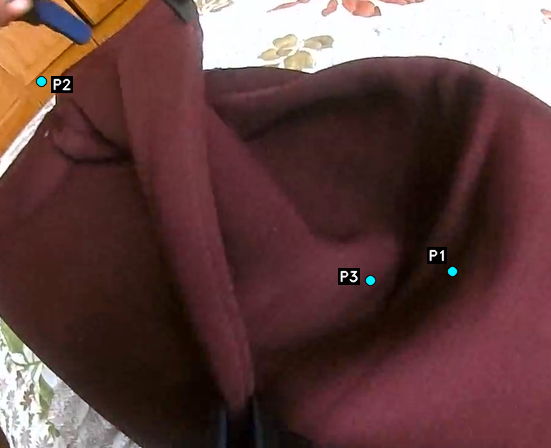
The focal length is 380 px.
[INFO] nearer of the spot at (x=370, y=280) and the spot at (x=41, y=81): The spot at (x=370, y=280).
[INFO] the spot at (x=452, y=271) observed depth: 10.9 cm.
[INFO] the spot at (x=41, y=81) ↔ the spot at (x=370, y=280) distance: 166.2 cm.
